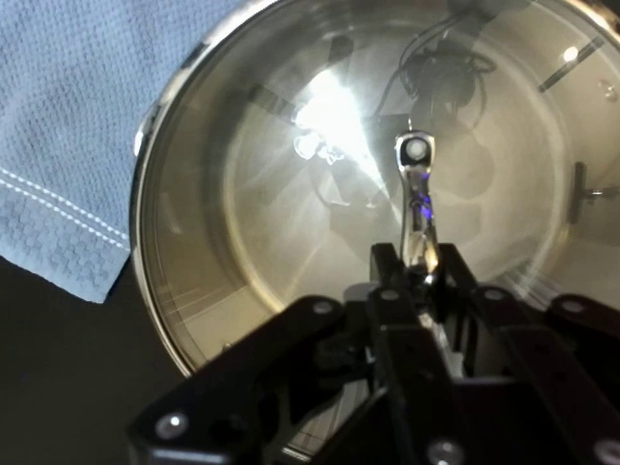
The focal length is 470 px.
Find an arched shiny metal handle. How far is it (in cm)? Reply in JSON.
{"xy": [416, 143], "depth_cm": 17.5}
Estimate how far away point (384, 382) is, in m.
0.091
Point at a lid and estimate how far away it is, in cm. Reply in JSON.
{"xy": [522, 78], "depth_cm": 28.0}
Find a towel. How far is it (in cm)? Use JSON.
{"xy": [42, 72], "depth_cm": 30.4}
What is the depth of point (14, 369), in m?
0.385
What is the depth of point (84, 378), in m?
0.384
